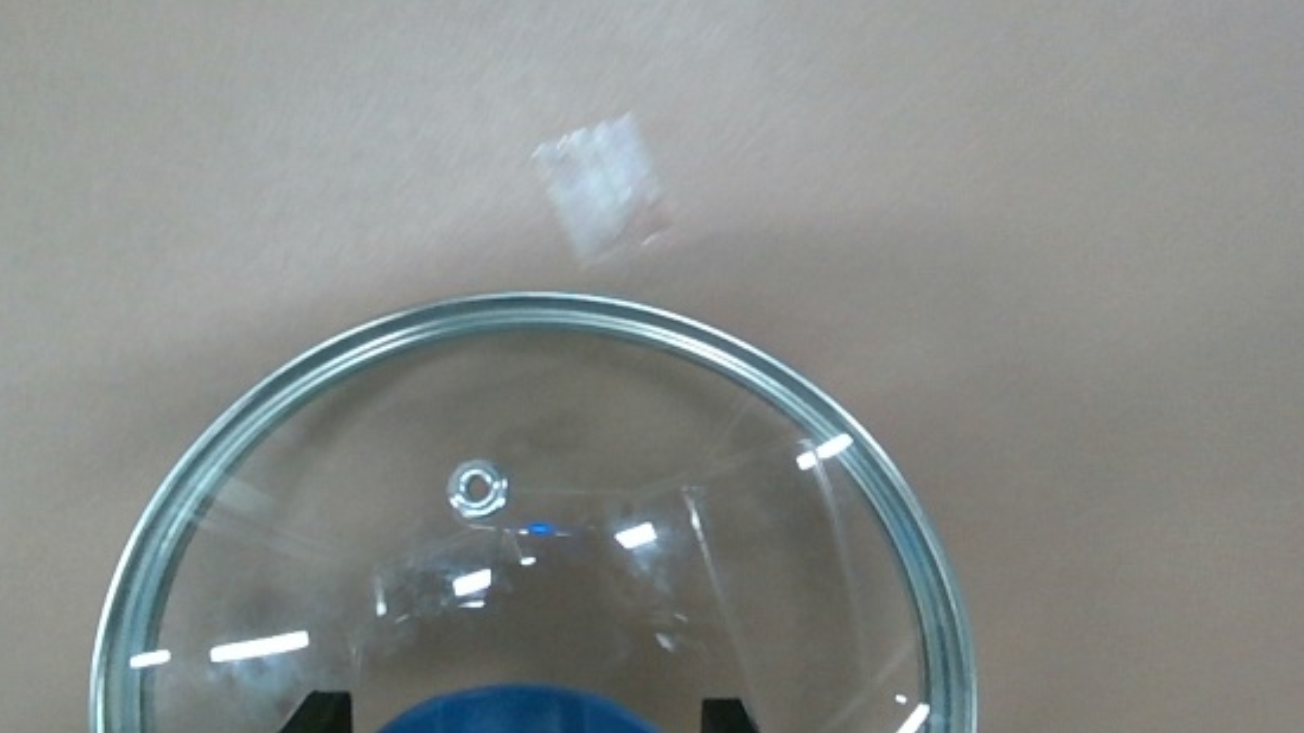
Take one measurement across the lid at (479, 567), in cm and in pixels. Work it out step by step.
Actual size ≈ 14.9 cm
Endpoints: (125, 553), (954, 587)
Size in the image = √((954 - 125)² + (587 - 553)²) = 830 px
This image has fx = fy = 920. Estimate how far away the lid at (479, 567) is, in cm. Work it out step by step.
Distance from the camera = focal length × actual size / size in the image = 920 × 14.9 / 830 = 16.5 cm
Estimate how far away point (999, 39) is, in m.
0.216
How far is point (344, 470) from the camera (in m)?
0.179
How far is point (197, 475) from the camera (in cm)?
16.6
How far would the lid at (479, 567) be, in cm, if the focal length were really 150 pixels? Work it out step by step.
Distance from the camera = focal length × actual size / size in the image = 150 × 14.9 / 830 = 2.7 cm
